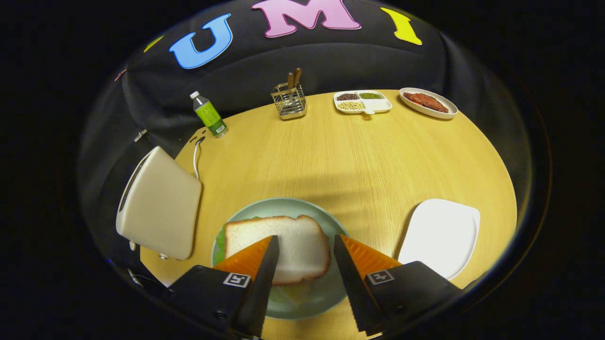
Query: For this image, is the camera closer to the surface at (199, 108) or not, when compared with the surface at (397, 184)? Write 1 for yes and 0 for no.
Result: 0
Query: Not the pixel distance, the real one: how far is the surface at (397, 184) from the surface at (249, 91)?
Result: The 3D distance between the surface at (397, 184) and the surface at (249, 91) comes to 63.0 cm.
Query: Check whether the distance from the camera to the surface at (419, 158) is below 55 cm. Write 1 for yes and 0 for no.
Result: 1
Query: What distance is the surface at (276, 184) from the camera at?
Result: The surface at (276, 184) appears at a camera distance of 27.2 cm.
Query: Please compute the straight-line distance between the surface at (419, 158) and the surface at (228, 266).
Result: Measured point to point, the surface at (419, 158) and the surface at (228, 266) are 32.1 cm apart.
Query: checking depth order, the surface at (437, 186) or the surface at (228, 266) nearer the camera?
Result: Weighing the surface at (437, 186) against the surface at (228, 266) for camera distance, the nearer is the surface at (228, 266).
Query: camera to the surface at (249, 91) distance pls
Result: Judging by eye, the surface at (249, 91) is 51.1 cm from the camera.
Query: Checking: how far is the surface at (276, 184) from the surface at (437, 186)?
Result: The surface at (276, 184) and the surface at (437, 186) are 28.2 cm apart.
